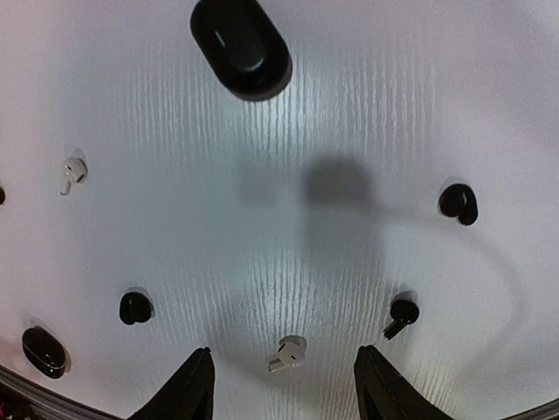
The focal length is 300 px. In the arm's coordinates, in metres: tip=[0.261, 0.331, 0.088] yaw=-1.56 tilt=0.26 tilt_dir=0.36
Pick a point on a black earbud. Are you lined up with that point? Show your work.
Black earbud: pixel (457, 200)
Spot straight below the gripper: (295, 272)
Error right in the image ≈ 0.096 m
Error up in the image ≈ 0.043 m
Image right, in the arm's axes = (cos(yaw), sin(yaw)) = (cos(-1.56), sin(-1.56)) = (0.011, -1.000)
Image up, in the arm's axes = (-sin(yaw), cos(yaw)) = (1.000, 0.011)
Move = error right × image right + error up × image up = 0.096 × (0.011, -1.000) + 0.043 × (1.000, 0.011) = (0.044, -0.096) m
New position = tip + move = (0.261, 0.331) + (0.044, -0.096) = (0.305, 0.235) m
Length of the move = √(0.044² + (-0.096)²) = 0.106 m
Lined up (within 0.02 m)? 0.106 ≥ 0.02, so no
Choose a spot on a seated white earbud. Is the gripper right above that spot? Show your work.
Seated white earbud: pixel (74, 170)
Spot straight below the gripper: (295, 272)
Error right in the image ≈ -0.144 m
Error up in the image ≈ 0.066 m
Image right, in the arm's axes = (cos(yaw), sin(yaw)) = (cos(-1.56), sin(-1.56)) = (0.011, -1.000)
Image up, in the arm's axes = (-sin(yaw), cos(yaw)) = (1.000, 0.011)
Move = error right × image right + error up × image up = -0.144 × (0.011, -1.000) + 0.066 × (1.000, 0.011) = (0.064, 0.145) m
New position = tip + move = (0.261, 0.331) + (0.064, 0.145) = (0.325, 0.476) m
Length of the move = √(0.064² + 0.145²) = 0.158 m
Lined up (within 0.02 m)? 0.158 ≥ 0.02, so no
